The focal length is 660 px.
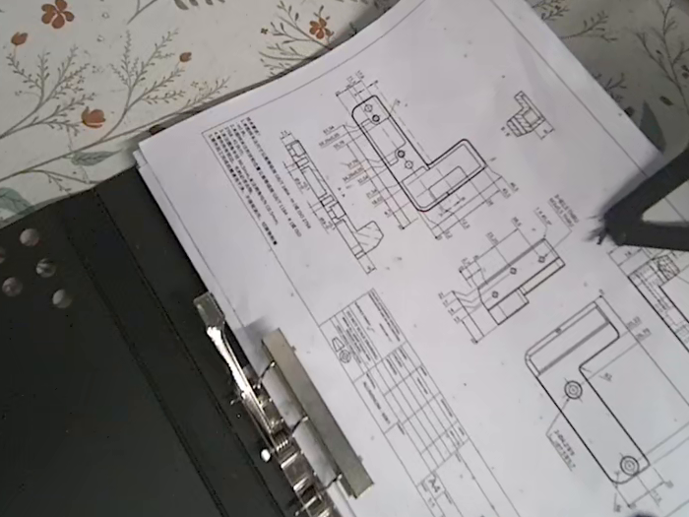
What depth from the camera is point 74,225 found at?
288 millimetres

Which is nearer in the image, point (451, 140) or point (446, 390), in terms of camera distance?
point (446, 390)

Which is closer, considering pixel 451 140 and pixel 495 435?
pixel 495 435

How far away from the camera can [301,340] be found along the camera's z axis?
303 mm

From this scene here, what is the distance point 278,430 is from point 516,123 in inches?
7.76

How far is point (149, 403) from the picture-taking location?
0.276 m

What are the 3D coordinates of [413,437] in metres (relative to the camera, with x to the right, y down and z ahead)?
(0.029, 0.072, 0.307)

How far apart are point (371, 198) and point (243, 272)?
0.076m

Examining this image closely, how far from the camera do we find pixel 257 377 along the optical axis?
292mm

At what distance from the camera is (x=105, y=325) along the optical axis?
0.280 m

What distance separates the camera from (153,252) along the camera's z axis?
0.297 m

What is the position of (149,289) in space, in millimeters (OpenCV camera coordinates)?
(-87, 12, 290)

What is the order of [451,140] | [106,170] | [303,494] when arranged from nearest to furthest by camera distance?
[303,494]
[106,170]
[451,140]

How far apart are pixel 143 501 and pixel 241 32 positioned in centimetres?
22.2

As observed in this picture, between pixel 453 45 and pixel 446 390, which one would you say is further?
pixel 453 45

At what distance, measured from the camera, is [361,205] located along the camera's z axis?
333 millimetres

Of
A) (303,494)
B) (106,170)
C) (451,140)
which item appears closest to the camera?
(303,494)

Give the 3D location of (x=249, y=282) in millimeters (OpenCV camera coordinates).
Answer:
(-45, 9, 303)

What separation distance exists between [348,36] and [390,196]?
0.314ft

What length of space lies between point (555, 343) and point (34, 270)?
0.805ft

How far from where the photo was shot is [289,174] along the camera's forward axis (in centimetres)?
32.6

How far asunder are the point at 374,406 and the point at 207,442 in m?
0.075

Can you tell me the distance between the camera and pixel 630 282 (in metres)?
0.348
